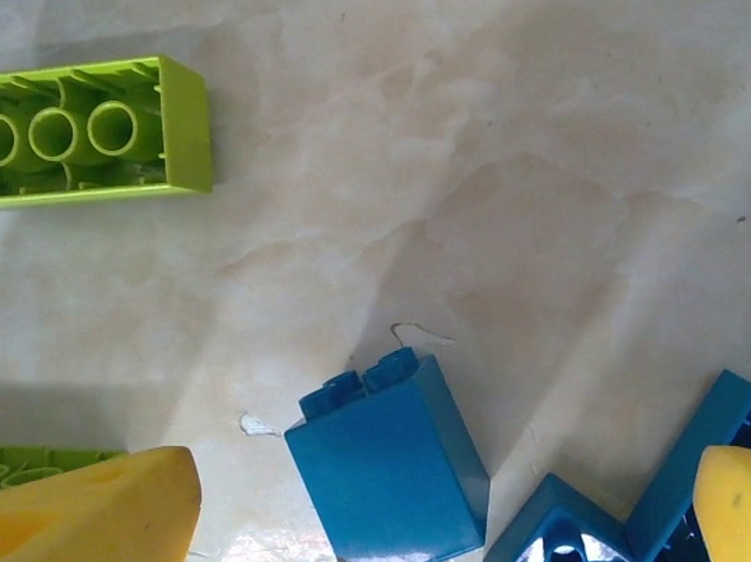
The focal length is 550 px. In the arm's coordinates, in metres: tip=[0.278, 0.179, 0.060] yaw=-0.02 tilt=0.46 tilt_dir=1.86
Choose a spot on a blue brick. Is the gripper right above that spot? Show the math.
Blue brick: at (564, 547)
Where the gripper would land: (475, 398)
Offset right in the picture ≈ 0.022 m
Offset up in the picture ≈ -0.029 m
Picture right, in the arm's axes = (cos(yaw), sin(yaw)) = (cos(-0.02), sin(-0.02)) = (1.000, -0.020)
Picture up, in the arm's axes = (-sin(yaw), cos(yaw)) = (0.020, 1.000)
Move = offset right × picture right + offset up × picture up = 0.022 × (1.000, -0.020) + (-0.029) × (0.020, 1.000) = (0.021, -0.029) m
New position = tip + move = (0.278, 0.179) + (0.021, -0.029) = (0.299, 0.150) m
Distance to move = √(0.021² + (-0.029)²) = 0.036 m
Lined up (within 0.02 m)? 0.036 ≥ 0.02, so no
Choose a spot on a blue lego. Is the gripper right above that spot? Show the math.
Blue lego: at (383, 450)
Where the gripper would land: (475, 398)
Offset right in the picture ≈ -0.017 m
Offset up in the picture ≈ -0.004 m
Picture right, in the arm's axes = (cos(yaw), sin(yaw)) = (cos(-0.02), sin(-0.02)) = (1.000, -0.020)
Picture up, in the arm's axes = (-sin(yaw), cos(yaw)) = (0.020, 1.000)
Move = offset right × picture right + offset up × picture up = -0.017 × (1.000, -0.020) + (-0.004) × (0.020, 1.000) = (-0.017, -0.004) m
New position = tip + move = (0.278, 0.179) + (-0.017, -0.004) = (0.261, 0.175) m
Distance to move = √((-0.017)² + (-0.004)²) = 0.017 m
Lined up (within 0.02 m)? 0.017 < 0.02, so yes
